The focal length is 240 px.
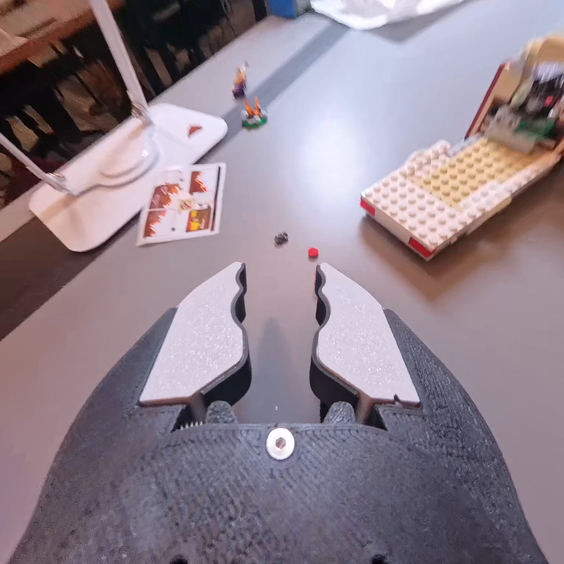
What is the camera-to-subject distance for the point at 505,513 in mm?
44

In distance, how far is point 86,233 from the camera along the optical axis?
244mm

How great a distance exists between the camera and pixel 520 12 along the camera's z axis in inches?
11.21

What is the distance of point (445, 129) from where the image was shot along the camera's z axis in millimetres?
220

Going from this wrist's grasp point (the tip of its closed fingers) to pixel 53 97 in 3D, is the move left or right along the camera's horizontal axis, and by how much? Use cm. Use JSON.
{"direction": "left", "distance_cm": 110.2}

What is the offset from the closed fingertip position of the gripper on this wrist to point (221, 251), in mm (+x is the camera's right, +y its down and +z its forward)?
(-52, -17, 62)

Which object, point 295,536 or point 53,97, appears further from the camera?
point 53,97

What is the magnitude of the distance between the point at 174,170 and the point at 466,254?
0.29 m

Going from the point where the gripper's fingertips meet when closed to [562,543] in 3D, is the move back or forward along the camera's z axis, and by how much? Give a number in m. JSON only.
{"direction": "back", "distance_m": 0.045}

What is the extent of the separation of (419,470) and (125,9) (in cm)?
185.5

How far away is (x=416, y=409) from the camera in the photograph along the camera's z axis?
0.06 meters

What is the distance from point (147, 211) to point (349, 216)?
7.85 inches

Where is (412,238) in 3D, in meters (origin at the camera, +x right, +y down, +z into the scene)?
(0.085, -0.029, 0.155)

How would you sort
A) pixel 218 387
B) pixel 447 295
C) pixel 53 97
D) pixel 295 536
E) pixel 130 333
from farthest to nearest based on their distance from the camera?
pixel 53 97
pixel 130 333
pixel 447 295
pixel 218 387
pixel 295 536

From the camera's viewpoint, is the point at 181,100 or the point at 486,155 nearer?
the point at 486,155

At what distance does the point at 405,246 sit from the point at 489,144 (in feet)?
0.32

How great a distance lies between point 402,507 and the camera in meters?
0.04

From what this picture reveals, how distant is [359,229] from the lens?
0.621ft

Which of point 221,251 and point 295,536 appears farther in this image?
point 221,251

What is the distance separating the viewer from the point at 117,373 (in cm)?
6.8

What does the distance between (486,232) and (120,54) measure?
1.261 feet

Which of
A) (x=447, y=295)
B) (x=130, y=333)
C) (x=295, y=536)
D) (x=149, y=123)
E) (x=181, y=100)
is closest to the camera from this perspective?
(x=295, y=536)

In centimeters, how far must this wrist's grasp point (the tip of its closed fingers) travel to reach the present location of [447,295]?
10.9

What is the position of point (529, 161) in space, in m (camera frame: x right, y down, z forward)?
(0.167, -0.082, 0.160)

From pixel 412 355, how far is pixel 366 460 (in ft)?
0.12

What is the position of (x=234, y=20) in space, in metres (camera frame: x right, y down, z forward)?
(-0.482, -2.679, 2.421)

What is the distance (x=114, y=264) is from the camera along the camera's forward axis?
0.729 feet
